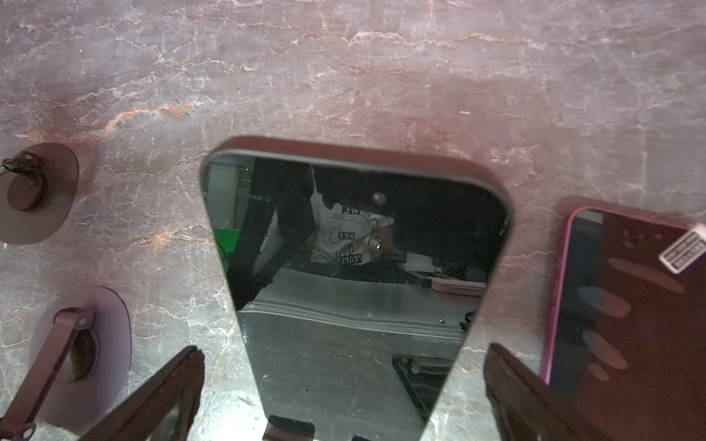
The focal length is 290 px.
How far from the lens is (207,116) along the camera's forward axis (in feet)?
0.731

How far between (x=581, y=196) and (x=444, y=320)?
15.8 centimetres

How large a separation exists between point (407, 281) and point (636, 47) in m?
0.244

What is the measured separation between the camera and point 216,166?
6.4cm

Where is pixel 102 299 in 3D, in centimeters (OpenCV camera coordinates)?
(-18.4, 5.4, 20.7)

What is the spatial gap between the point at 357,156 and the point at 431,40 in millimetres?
199

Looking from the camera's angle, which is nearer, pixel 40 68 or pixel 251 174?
pixel 251 174

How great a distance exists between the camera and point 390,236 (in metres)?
0.067

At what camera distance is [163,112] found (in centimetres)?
22.9

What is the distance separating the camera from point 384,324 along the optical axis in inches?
3.40

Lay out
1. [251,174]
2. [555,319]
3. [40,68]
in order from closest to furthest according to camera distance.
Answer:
1. [251,174]
2. [555,319]
3. [40,68]

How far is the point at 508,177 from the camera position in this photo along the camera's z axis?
0.189m

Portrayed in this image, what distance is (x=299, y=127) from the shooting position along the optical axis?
0.212m

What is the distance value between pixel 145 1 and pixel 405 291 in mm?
348

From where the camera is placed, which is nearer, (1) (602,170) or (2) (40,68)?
(1) (602,170)

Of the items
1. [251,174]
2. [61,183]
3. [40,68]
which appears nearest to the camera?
[251,174]

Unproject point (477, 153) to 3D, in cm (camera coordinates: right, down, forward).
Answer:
(8.2, -4.3, 19.4)

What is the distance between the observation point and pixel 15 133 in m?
0.244

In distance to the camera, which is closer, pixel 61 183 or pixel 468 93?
pixel 468 93

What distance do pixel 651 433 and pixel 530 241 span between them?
9.6cm

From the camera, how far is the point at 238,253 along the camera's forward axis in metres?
0.079

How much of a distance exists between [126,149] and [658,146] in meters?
0.375

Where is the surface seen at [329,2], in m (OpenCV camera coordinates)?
(-0.019, -0.170, 0.228)
